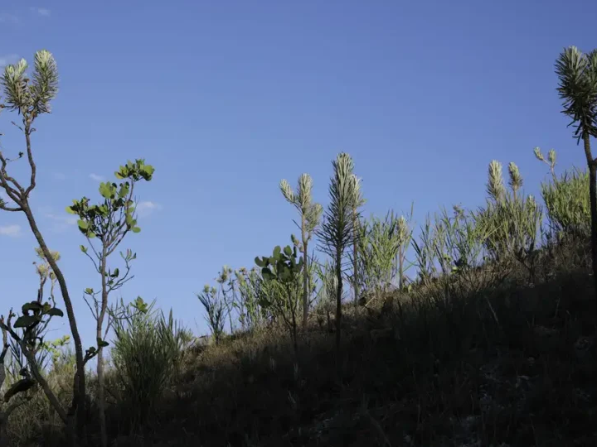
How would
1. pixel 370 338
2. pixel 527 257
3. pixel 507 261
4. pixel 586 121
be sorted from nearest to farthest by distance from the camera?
pixel 586 121 → pixel 370 338 → pixel 527 257 → pixel 507 261

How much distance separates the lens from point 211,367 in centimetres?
725

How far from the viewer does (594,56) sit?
15.3 ft

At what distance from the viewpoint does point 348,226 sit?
18.9 feet

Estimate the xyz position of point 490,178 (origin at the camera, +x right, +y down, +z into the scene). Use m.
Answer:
(3.55, -0.84, 10.65)

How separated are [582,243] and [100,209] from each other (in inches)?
249

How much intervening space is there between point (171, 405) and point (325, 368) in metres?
1.77

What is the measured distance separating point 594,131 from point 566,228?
187 inches

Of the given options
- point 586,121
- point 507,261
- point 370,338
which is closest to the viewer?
point 586,121

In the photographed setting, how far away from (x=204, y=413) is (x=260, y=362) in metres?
1.02

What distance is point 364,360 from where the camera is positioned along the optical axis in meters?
5.15

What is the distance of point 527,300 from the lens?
534cm

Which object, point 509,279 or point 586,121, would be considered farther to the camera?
point 509,279

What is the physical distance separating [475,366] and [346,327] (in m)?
2.50

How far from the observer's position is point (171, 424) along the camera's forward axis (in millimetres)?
5405

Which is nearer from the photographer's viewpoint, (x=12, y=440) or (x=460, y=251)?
(x=12, y=440)

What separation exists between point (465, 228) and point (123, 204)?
5374 mm

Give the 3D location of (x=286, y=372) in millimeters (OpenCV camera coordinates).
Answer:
(-117, 1462, 5609)

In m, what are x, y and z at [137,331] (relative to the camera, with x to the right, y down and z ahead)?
(-1.74, 1.17, 6.19)

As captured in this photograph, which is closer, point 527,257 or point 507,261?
point 527,257

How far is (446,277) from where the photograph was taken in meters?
7.99

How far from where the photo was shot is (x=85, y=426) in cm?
535

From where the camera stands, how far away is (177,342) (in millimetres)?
7495
